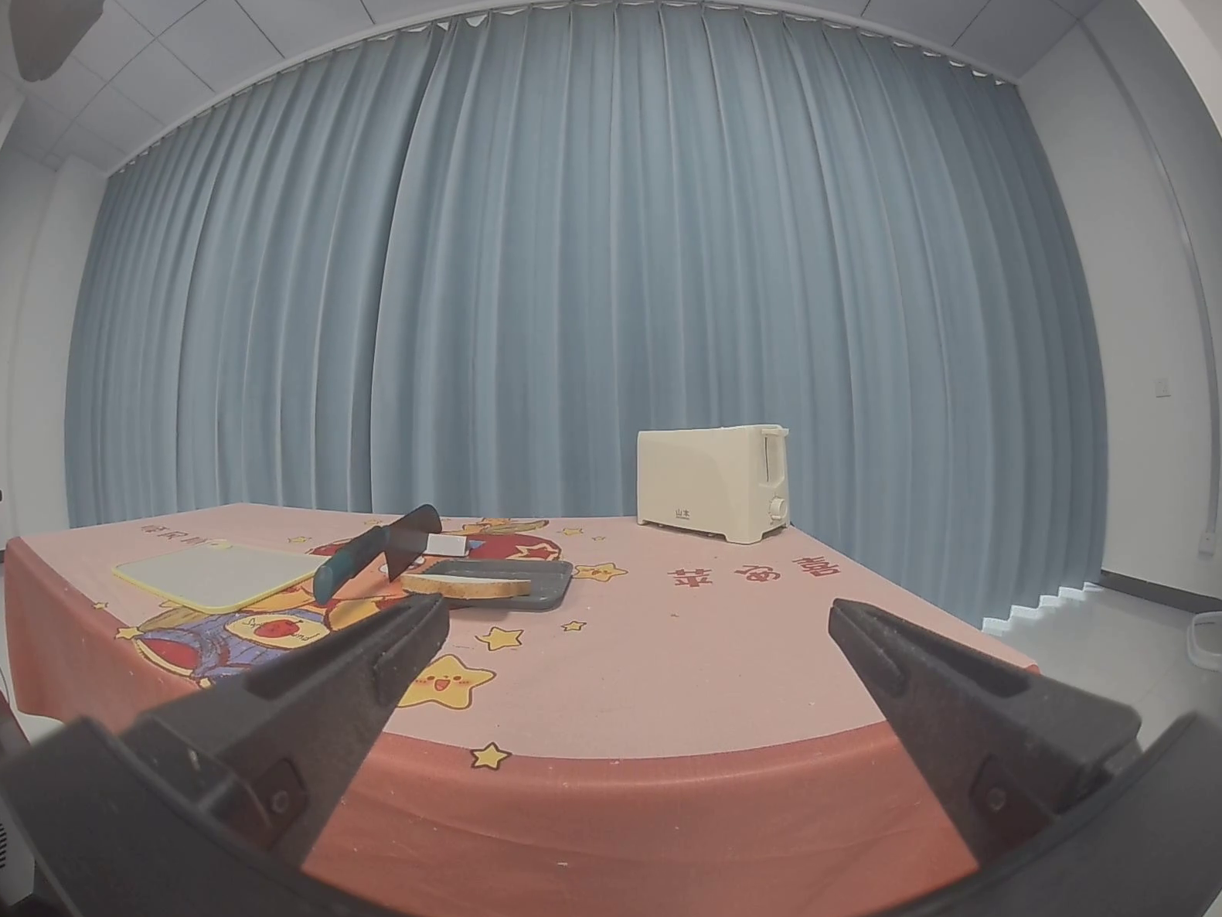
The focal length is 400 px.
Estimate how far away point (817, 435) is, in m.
1.244
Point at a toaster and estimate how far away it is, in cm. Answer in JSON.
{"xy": [706, 478], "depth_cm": 55.8}
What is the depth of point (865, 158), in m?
1.309
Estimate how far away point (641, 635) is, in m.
0.283
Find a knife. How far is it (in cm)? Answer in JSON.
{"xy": [403, 540], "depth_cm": 40.3}
